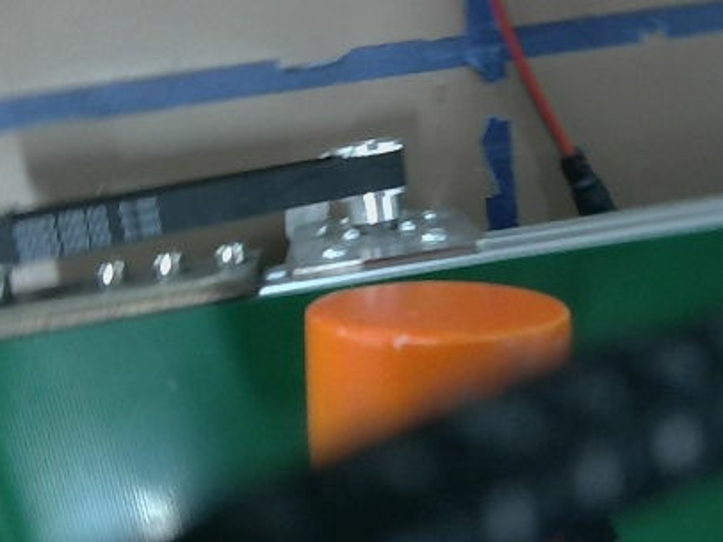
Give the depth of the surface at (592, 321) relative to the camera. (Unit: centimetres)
20.0
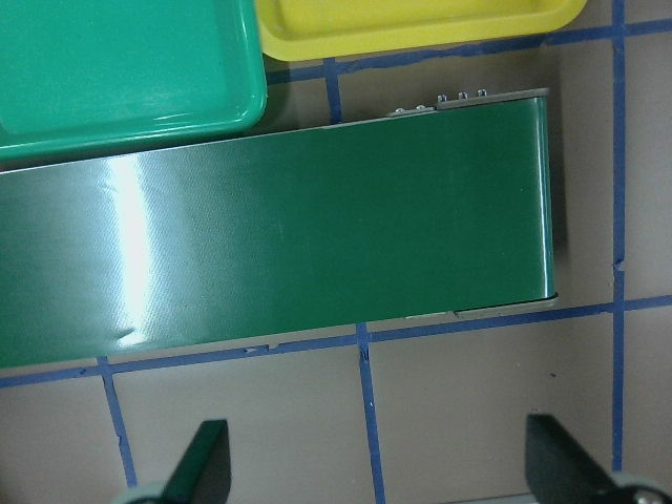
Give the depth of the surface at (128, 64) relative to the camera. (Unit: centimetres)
39.4
